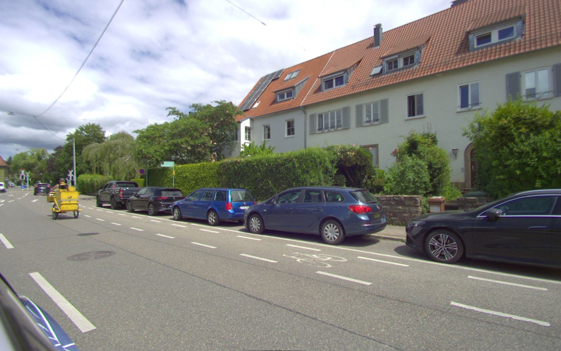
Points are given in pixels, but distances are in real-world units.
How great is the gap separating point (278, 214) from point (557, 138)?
7.55m

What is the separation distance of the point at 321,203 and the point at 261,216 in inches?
82.4

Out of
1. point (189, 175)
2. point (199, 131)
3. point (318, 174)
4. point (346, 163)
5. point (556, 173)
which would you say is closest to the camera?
point (556, 173)

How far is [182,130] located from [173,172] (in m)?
3.13

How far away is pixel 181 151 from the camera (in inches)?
870

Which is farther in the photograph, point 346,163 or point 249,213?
point 346,163

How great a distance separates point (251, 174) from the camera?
15.4 metres

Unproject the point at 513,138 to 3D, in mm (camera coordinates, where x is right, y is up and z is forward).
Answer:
(6668, 991, 8187)

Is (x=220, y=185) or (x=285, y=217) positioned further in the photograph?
(x=220, y=185)

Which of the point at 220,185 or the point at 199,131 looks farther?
the point at 199,131

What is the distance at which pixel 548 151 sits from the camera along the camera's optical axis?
7513mm

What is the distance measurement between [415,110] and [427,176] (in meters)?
12.5

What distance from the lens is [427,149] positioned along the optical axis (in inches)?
450

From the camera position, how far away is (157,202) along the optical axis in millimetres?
14228

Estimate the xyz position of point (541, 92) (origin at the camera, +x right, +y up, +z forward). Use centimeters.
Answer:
(1293, 389, 1422)

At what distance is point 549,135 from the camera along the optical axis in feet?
25.2

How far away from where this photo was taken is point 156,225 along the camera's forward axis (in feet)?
37.8

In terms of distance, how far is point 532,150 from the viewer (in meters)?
7.77

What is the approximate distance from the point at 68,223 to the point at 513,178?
15670mm

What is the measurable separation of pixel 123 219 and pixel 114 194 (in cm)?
508

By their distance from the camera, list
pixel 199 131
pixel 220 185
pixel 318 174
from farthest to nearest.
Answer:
pixel 199 131 → pixel 220 185 → pixel 318 174

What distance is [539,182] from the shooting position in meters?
7.75

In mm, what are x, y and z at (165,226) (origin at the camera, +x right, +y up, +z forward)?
(-4300, -1955, 11345)
